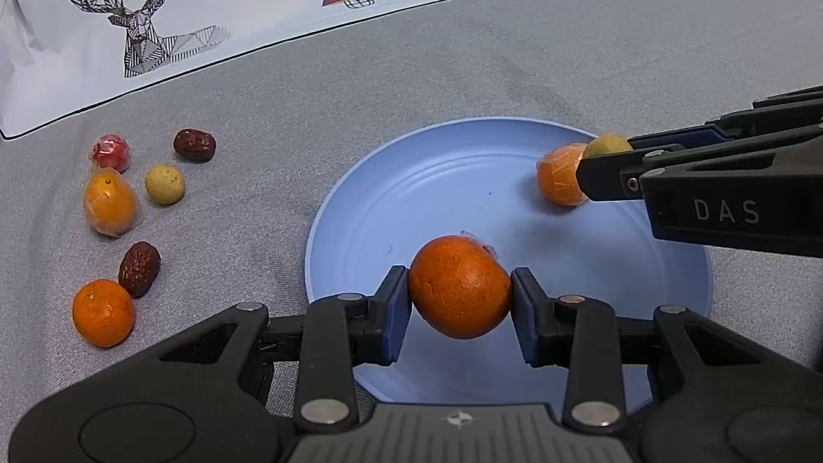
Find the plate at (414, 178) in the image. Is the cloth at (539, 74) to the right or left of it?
right
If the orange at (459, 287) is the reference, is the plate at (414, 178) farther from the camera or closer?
farther
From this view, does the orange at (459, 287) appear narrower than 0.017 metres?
nope
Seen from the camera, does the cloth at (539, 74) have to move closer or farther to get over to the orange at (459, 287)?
closer
